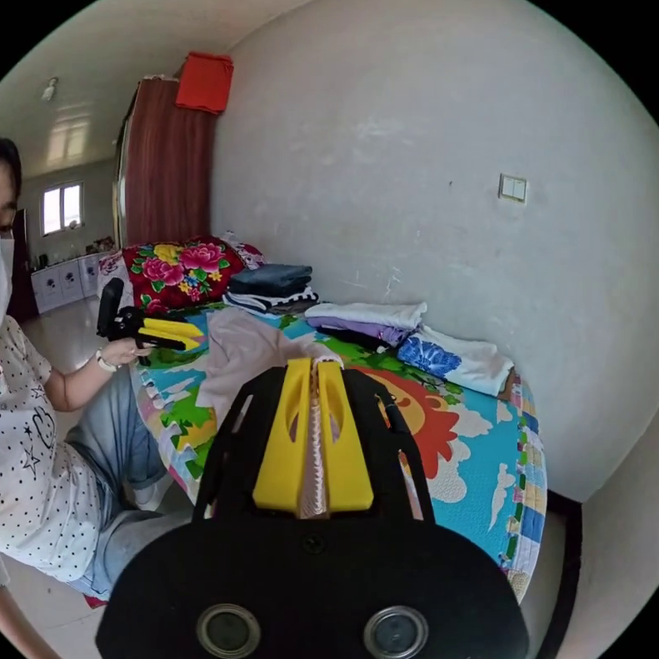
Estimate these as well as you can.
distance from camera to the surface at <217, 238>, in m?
1.389
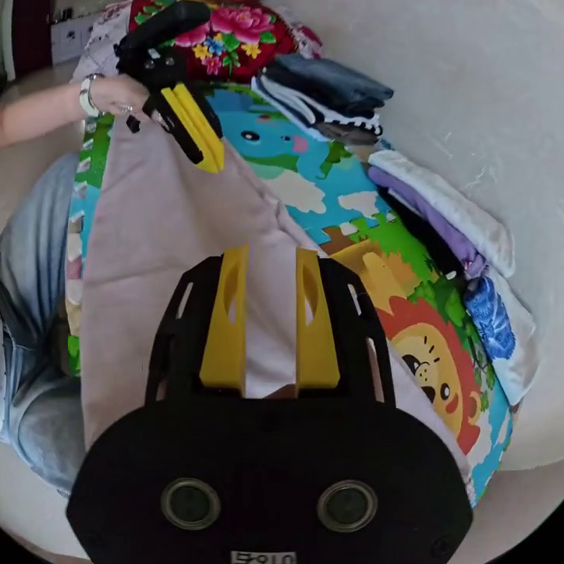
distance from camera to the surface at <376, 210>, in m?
0.460
